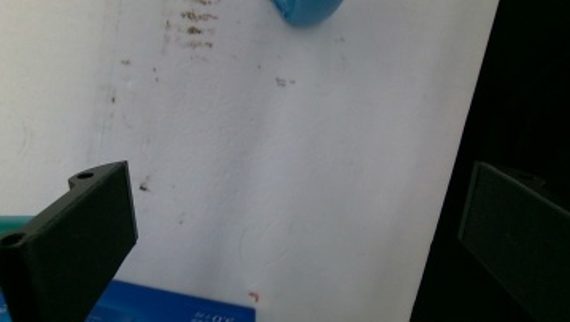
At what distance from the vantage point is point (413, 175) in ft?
1.007

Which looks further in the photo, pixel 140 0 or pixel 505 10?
pixel 505 10

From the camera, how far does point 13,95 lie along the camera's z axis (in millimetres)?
266

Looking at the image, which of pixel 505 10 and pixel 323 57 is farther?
pixel 505 10

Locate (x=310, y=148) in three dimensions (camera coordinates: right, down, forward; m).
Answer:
(0.021, -0.011, 0.295)

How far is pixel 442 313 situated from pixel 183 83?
15.25 inches

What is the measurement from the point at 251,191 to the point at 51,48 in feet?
0.648

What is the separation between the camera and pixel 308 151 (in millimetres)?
295

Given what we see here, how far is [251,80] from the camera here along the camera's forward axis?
283mm

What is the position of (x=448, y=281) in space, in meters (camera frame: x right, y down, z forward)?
(0.190, 0.140, 0.407)

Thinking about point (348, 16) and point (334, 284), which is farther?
point (334, 284)

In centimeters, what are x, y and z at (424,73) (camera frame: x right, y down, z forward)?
(11.7, -7.4, 29.7)

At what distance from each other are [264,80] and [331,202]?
0.389 ft

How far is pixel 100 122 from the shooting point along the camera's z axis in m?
0.275

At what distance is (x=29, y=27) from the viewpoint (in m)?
0.261

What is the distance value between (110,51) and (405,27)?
0.241 metres

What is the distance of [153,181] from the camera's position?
28.4 cm

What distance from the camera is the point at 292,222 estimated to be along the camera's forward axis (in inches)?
11.82

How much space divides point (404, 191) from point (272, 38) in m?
0.172

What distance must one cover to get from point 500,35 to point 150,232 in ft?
1.255

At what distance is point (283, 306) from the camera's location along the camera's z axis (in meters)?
0.308
